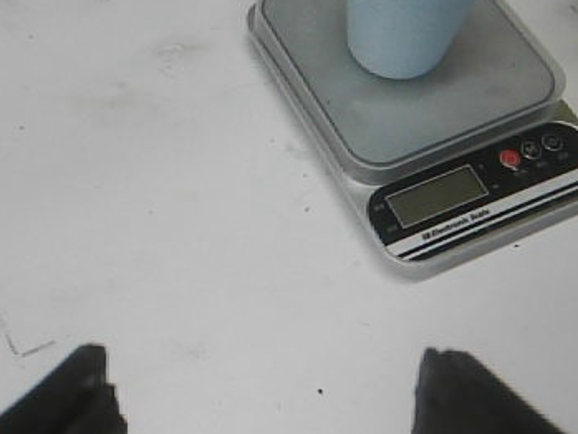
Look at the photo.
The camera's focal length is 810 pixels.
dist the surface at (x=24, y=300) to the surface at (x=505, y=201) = 26.0 cm
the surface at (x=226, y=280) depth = 43.1 cm
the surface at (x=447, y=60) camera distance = 46.8 cm
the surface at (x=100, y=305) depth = 42.0 cm
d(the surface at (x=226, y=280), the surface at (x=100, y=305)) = 6.6 cm
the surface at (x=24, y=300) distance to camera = 41.9 cm
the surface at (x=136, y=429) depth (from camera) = 38.8 cm
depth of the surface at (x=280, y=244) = 44.4 cm
